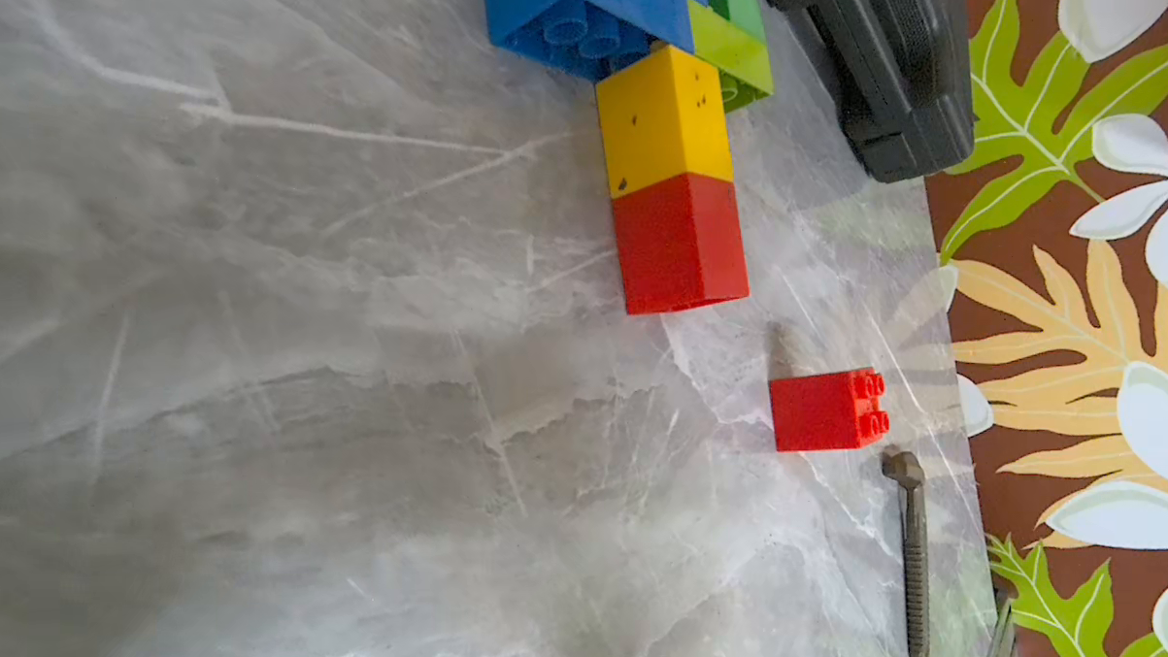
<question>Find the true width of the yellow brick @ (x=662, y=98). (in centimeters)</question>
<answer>4.2 cm</answer>
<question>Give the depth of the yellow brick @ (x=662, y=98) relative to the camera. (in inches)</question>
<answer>8.3 in</answer>
